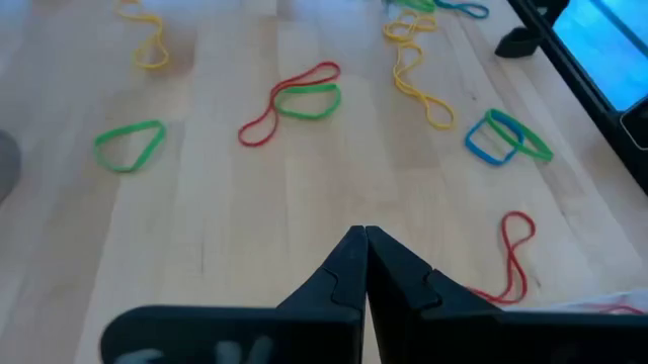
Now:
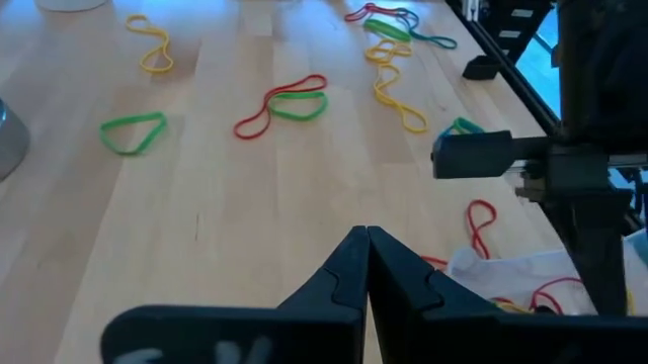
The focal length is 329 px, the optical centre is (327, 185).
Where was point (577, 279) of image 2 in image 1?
[630, 307]
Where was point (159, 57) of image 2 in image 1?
[153, 49]
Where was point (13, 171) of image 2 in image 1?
[7, 197]
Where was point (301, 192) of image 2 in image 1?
[313, 209]
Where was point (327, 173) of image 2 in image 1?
[342, 184]
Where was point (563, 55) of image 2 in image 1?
moved
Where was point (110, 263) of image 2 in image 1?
[112, 302]
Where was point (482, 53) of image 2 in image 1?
[520, 23]
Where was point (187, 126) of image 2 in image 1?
[187, 134]
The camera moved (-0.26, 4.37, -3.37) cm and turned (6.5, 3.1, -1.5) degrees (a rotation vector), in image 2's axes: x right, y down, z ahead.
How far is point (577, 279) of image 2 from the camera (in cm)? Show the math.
Same point in image 1: (630, 307)
Lens distortion: small
Without the rotation = (630, 307) rotated by (-6.5, -3.1, 1.5) degrees = (609, 352)
Shift in y = 352 - 279 = 73 px
Pixels from centre = 352 - 185 = 167 px
Depth = (focal length * move down - pixels from centre * move ahead) / shift = (329 * 4.37 - 167 * (-3.37)) / 73 = (1437.73 - (-562.79)) / 73 = 2000.52 / 73 = 27.4 cm
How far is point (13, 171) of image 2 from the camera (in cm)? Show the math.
Same point in image 1: (7, 197)
Lens distortion: small
Without the rotation = (7, 197) rotated by (-6.5, -3.1, 1.5) degrees = (-34, 227)
Shift in y = 227 - 171 = 56 px
Pixels from centre = 227 - 185 = 42 px
Depth = (focal length * move down - pixels from centre * move ahead) / shift = (329 * 4.37 - 42 * (-3.37)) / 56 = (1437.73 - (-141.54)) / 56 = 1579.27 / 56 = 28.2 cm
